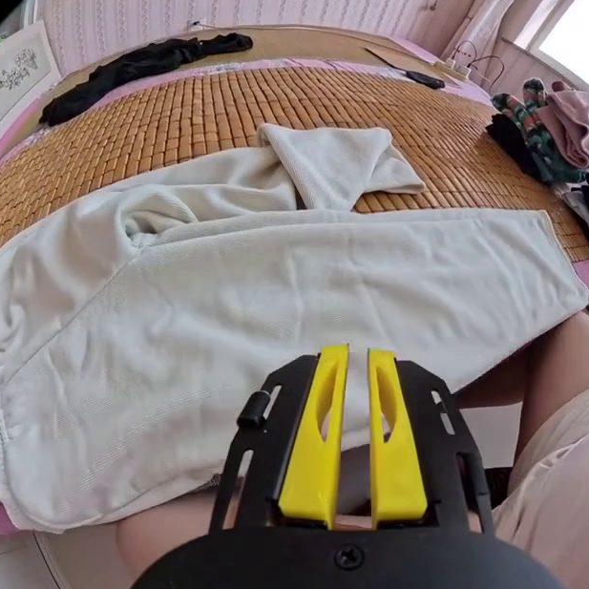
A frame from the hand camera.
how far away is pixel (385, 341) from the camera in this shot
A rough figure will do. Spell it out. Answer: Thirty-one centimetres.
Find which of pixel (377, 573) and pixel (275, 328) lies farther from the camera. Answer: Pixel (275, 328).
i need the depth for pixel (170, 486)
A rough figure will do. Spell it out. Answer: Twenty-two centimetres.
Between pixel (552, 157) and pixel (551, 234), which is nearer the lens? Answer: Pixel (551, 234).
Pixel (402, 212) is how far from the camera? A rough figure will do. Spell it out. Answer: Forty centimetres.
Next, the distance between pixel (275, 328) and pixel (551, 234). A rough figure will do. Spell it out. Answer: Sixty-nine centimetres.
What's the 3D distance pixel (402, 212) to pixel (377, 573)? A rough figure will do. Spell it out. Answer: Forty-four centimetres.
